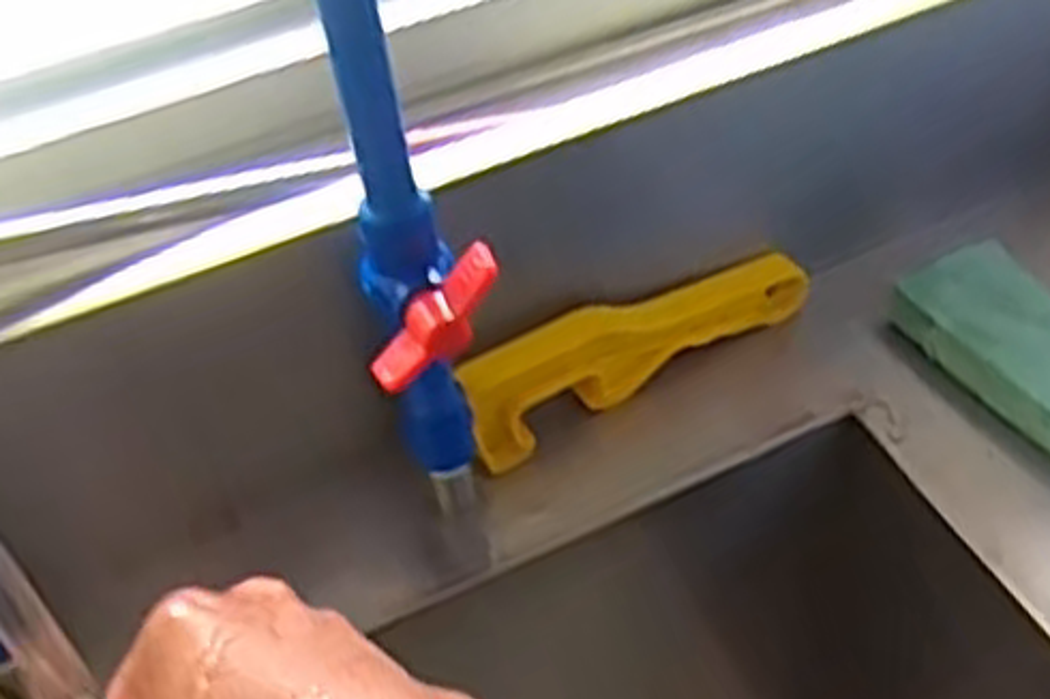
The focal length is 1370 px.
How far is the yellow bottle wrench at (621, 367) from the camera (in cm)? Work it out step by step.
Opposite edges: (474, 434), (793, 259)
Real span across the view ≈ 17.9 cm
Span in pixels = sqrt((793 - 474)^2 + (434 - 259)^2) = 364 px
Depth = focal length * real span / span in pixels = 1370 * 17.9 / 364 = 67.4 cm
